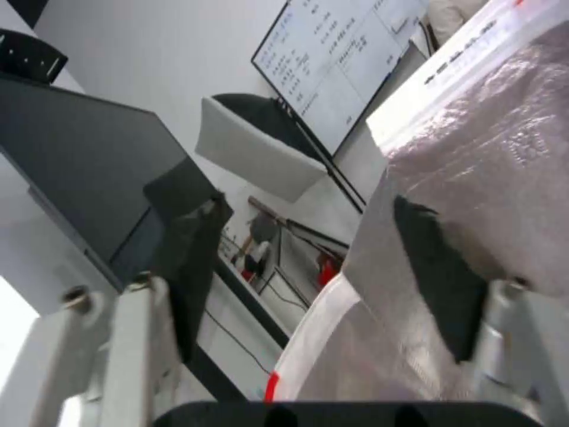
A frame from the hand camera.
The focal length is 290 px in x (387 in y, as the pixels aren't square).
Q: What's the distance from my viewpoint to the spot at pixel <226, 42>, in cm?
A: 277.6
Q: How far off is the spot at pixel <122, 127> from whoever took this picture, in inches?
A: 40.7
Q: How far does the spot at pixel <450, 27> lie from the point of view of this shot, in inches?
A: 62.5
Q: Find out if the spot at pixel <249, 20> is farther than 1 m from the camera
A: yes
